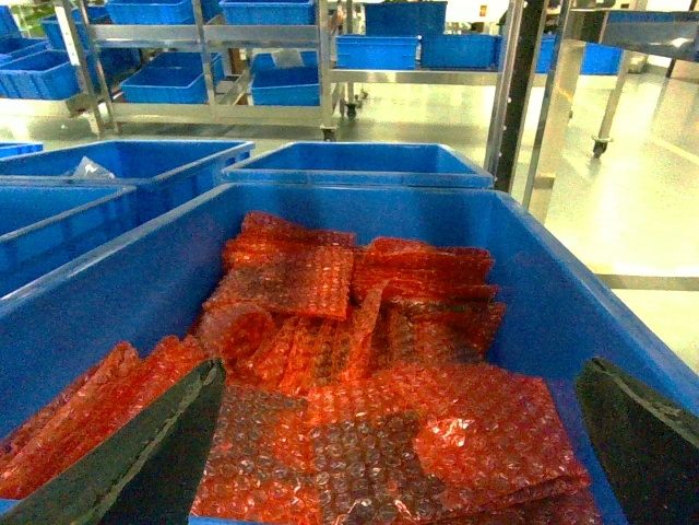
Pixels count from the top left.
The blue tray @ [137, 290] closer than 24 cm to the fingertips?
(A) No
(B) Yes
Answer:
A
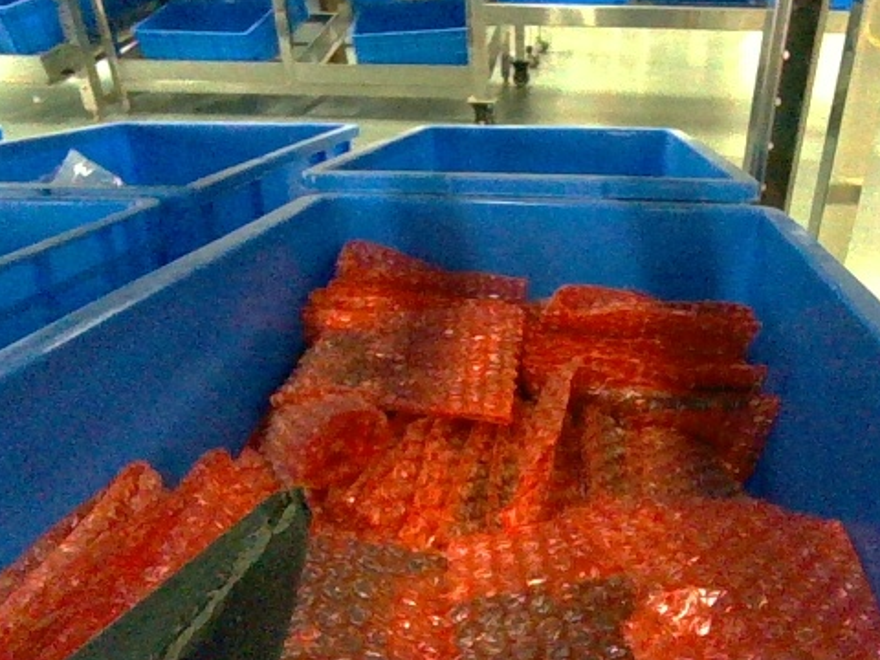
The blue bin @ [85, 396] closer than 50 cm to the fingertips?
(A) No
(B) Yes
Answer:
B
